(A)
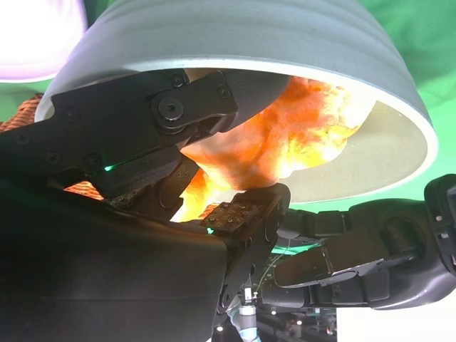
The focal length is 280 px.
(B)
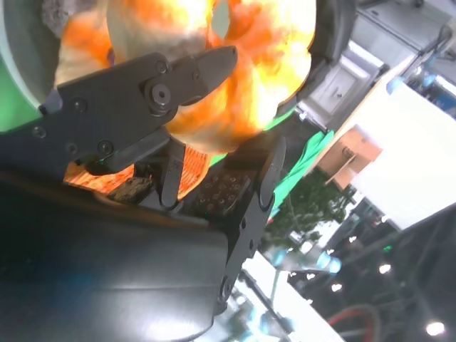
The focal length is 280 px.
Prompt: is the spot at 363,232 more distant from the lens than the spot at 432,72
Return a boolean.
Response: True

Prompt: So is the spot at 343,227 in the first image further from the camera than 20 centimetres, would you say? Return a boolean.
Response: True

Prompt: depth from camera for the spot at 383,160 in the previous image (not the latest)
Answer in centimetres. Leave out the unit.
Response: 17.5

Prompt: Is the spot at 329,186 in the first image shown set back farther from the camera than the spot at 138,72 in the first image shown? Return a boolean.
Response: True

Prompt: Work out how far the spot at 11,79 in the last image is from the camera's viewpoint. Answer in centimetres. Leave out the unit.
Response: 22.7

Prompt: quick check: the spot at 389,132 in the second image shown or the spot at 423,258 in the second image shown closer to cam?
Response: spot at 389,132 in the second image shown

